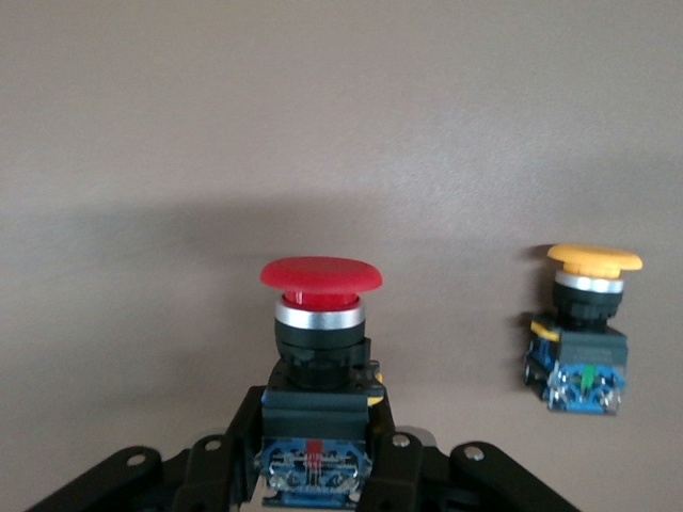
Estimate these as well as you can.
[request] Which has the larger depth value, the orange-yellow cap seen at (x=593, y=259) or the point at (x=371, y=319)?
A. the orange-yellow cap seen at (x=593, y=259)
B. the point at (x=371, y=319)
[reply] B.
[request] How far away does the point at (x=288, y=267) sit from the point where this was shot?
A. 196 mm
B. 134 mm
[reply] B.
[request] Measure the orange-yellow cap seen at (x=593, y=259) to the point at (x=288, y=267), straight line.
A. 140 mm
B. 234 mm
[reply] A.
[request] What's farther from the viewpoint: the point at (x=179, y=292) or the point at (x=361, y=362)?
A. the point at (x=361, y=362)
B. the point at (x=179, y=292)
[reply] B.
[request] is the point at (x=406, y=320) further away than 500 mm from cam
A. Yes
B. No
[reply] B.
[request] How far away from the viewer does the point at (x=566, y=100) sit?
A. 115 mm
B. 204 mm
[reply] B.
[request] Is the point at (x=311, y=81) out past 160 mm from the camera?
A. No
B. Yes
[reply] B.
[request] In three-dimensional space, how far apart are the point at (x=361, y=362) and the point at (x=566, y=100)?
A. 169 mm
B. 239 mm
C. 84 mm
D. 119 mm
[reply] A.
